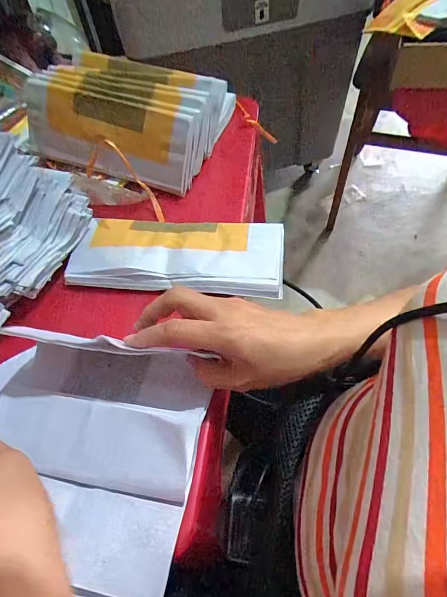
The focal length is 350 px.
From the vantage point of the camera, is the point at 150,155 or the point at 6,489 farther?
the point at 150,155

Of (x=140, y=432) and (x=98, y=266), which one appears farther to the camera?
(x=98, y=266)

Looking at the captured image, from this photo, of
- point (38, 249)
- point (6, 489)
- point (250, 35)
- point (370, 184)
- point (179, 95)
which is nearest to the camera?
point (6, 489)

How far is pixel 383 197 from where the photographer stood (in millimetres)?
1138

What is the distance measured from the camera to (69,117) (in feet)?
1.531

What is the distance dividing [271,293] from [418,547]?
25.3 cm

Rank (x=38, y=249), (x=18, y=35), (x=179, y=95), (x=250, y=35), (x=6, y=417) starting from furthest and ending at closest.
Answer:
(x=18, y=35)
(x=250, y=35)
(x=179, y=95)
(x=38, y=249)
(x=6, y=417)

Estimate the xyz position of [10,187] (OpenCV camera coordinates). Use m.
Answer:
(-0.221, -0.115, 0.365)

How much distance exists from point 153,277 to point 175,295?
4.39 inches

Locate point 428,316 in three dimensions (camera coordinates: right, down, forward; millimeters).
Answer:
(115, 10, 197)

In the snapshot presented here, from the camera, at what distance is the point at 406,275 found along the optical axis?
994mm

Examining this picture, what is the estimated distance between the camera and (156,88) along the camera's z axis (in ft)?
1.500

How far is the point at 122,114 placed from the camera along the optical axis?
0.442 meters

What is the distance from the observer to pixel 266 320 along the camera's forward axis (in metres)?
0.274

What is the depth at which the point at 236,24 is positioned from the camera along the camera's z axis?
75.5 cm

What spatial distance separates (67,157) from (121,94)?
0.120 metres

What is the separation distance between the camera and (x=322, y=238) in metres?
1.017

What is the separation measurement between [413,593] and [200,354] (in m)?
0.174

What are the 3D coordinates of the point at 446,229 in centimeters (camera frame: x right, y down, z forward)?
(67.2, -20.7, 106.0)

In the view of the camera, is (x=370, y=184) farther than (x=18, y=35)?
No

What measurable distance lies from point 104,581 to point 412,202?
1221 mm

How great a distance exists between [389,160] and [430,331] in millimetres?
1198

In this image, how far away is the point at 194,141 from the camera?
440 mm
